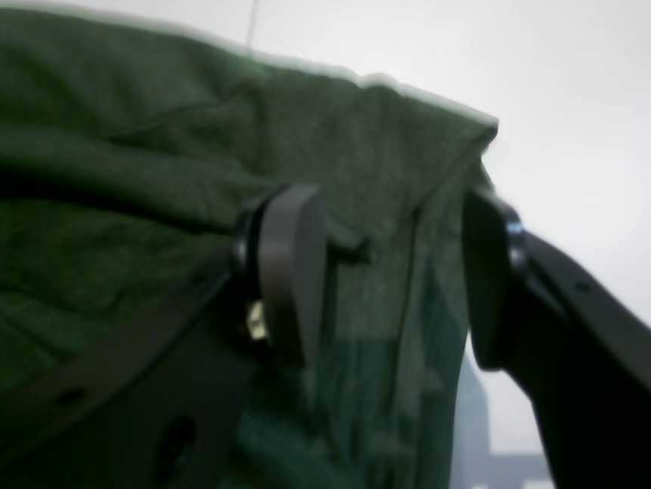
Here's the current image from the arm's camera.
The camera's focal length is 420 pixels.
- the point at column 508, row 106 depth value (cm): 18.4
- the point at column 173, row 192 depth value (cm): 16.0
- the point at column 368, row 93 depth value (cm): 16.6
